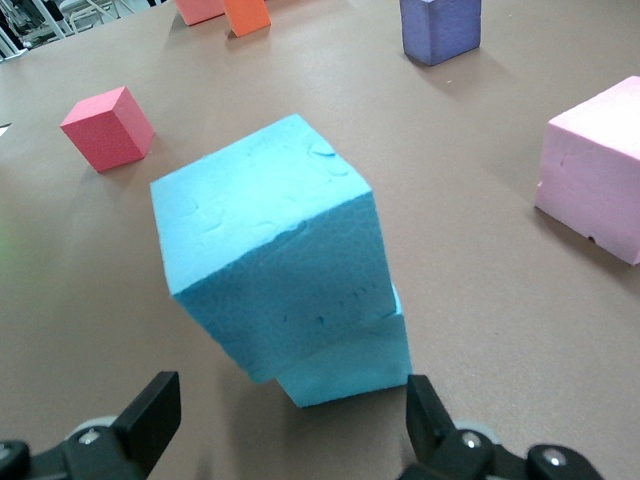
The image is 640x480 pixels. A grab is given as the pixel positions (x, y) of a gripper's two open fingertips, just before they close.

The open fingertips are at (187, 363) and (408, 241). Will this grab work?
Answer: Yes

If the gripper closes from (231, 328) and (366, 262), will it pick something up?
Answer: No

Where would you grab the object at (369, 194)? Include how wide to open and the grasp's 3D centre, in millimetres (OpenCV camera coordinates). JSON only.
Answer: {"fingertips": [[178, 321], [387, 218]], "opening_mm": 80, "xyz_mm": [-12, 9, 133]}

